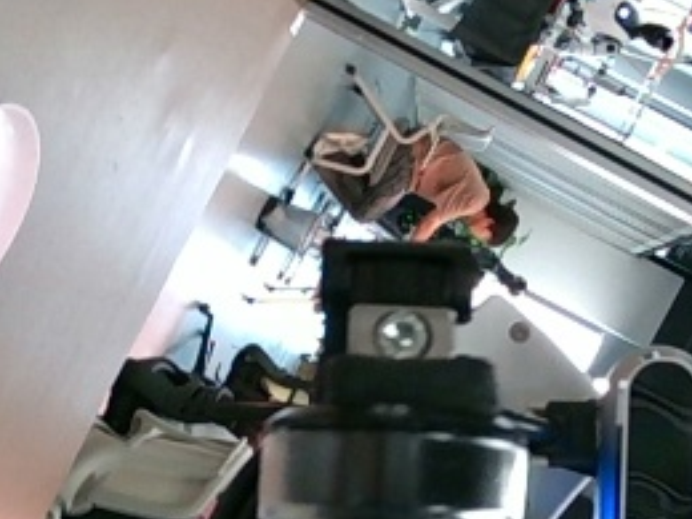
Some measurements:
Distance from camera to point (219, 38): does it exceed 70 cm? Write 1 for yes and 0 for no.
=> 1
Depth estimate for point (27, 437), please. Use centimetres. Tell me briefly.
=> Estimated at 121.9 cm.
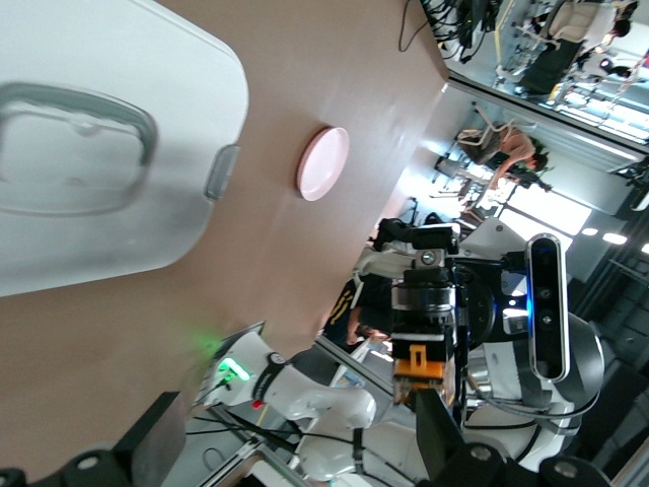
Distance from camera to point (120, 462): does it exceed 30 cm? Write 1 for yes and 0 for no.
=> 0
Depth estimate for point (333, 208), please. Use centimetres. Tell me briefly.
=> Estimated at 112.6 cm.
